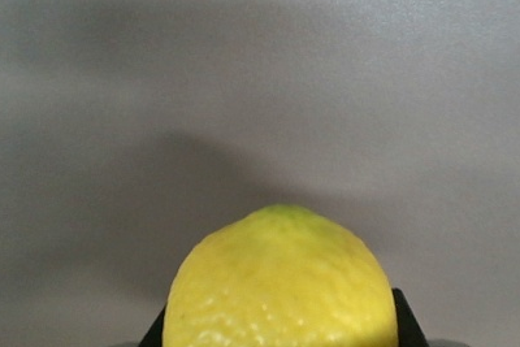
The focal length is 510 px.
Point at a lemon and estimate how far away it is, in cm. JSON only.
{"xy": [281, 341], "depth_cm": 10.7}
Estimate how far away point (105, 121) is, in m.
0.20
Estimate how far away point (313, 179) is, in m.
0.22
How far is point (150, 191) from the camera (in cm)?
21.3
